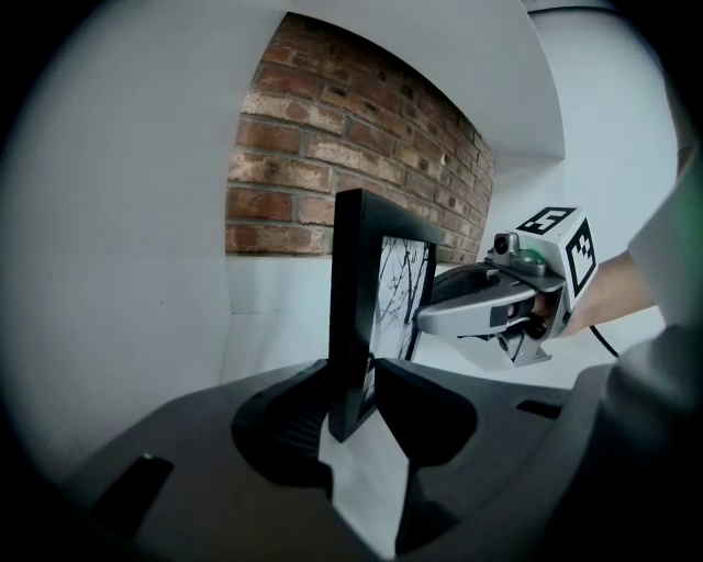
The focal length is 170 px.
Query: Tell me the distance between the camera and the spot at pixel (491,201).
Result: around 45.0 centimeters
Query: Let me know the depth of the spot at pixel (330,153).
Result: around 26.3 centimeters
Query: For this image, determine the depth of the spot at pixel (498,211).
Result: around 43.6 centimeters
